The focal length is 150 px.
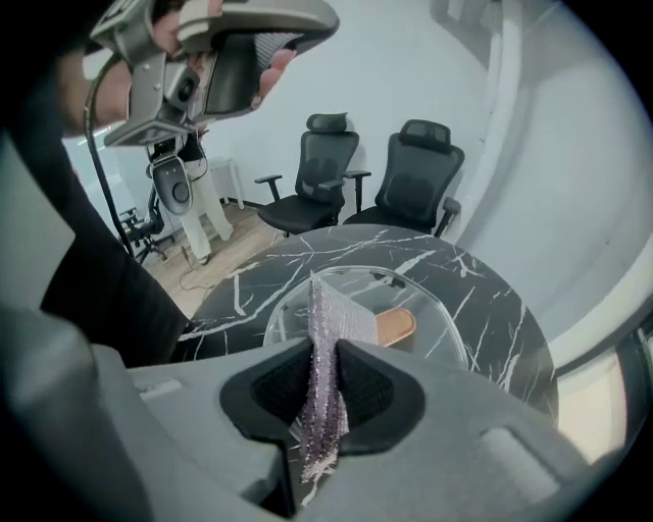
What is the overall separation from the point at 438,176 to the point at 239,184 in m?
2.411

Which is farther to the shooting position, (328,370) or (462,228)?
(462,228)

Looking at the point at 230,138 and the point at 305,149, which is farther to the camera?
the point at 230,138

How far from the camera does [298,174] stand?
1264mm

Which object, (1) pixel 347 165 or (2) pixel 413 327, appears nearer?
(2) pixel 413 327

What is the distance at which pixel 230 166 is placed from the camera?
169.1 cm

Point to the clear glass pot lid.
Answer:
[454, 321]

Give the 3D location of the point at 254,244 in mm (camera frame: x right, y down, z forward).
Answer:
(-776, -187, 1517)

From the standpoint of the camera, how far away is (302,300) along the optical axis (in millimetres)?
257

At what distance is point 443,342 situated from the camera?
19.6 centimetres

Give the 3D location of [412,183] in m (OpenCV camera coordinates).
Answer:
(0.590, -0.552, 0.923)

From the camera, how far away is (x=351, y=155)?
1015 mm

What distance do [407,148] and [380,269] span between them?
1.055m

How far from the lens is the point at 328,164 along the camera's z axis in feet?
3.638

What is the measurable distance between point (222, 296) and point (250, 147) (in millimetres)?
2020

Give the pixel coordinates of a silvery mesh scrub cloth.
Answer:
[329, 316]

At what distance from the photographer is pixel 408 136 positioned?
780 millimetres

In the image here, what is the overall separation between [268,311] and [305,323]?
0.066 metres

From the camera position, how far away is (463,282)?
0.290 m
